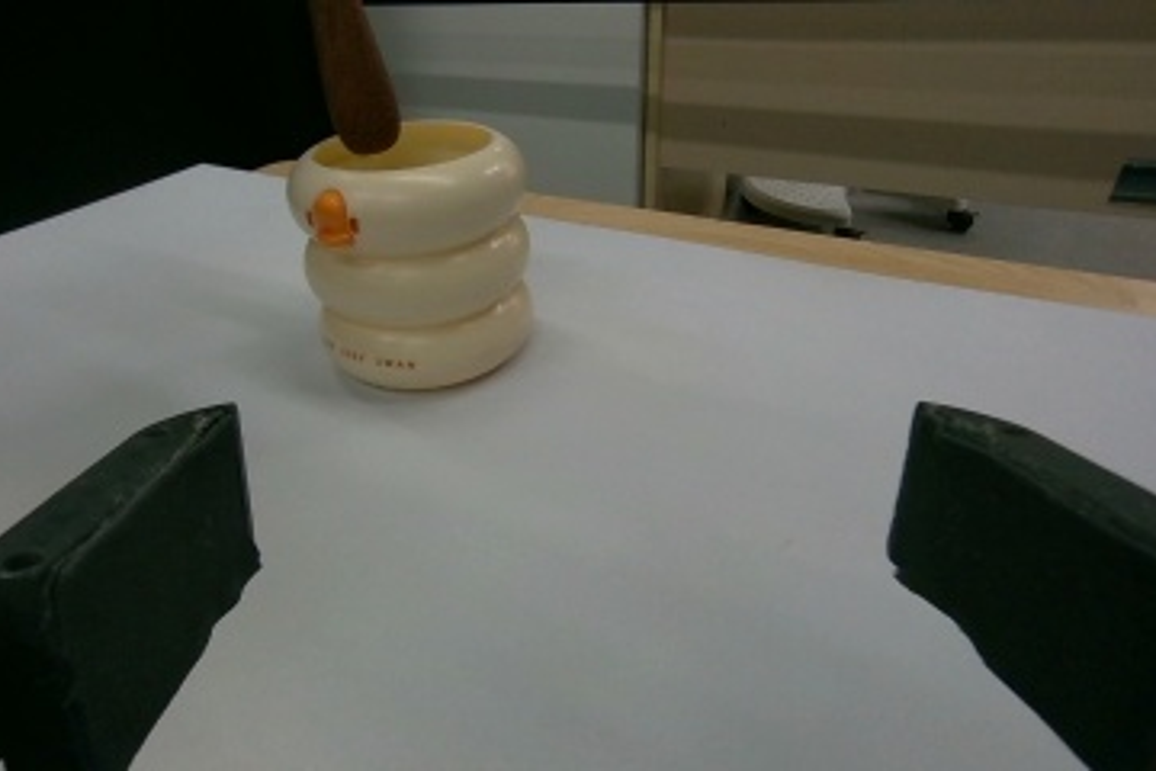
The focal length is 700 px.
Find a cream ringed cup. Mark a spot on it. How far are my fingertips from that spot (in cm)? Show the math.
Where the fingertips would meet: at (564, 425), depth: about 11.2 cm
Cream ringed cup: at (415, 261), depth: about 28.3 cm
Ahead = object depth - fingertip depth = 28.3 - 11.2 = 17.1 cm
Right of the fingertips: about -4.7 cm
Down from the fingertips: about -5.6 cm
Total distance = sqrt(ahead^2 + right^2 + down^2) = sqrt(17.1^2 + (-4.7)^2 + (-5.6)^2) = 18.6 cm
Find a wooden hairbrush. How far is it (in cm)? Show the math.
Location: (351, 72)
Edges: (322, 82), (384, 67)
Size in the image = sqrt((384 - 322)^2 + (82 - 67)^2) = 64 px
Physical size: about 2.6 cm
Depth = focal length * physical size / size in the image = 700 * 2.6 / 64 = 28.4 cm
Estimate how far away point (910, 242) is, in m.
1.796
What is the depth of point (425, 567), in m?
0.233
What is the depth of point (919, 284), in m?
0.374
